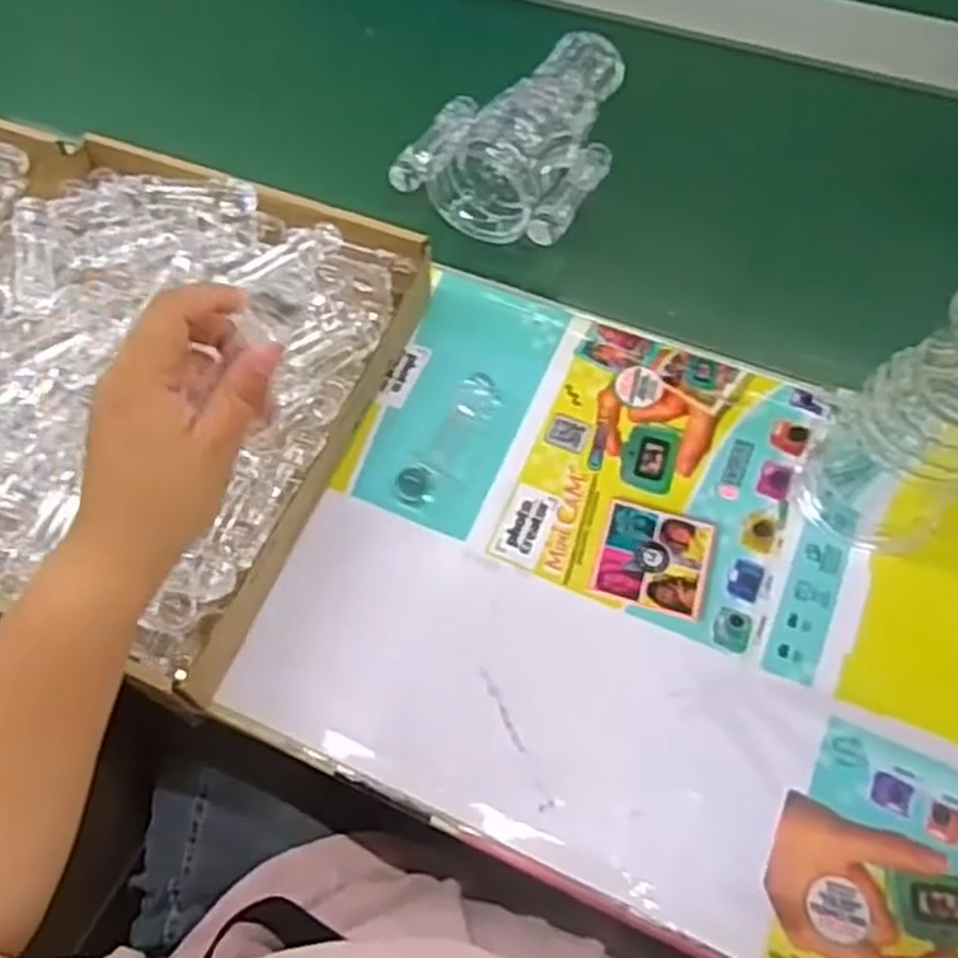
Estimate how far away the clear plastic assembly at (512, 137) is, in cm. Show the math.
Endpoints: (598, 33), (457, 231)
True size ≈ 17.4 cm
Size in pixels = √((598 − 457)² + (231 − 33)²) = 243 px
Focal length ≈ 900 px
Depth = focal length × true size / size in pixels = 900 × 17.4 / 243 = 64.4 cm
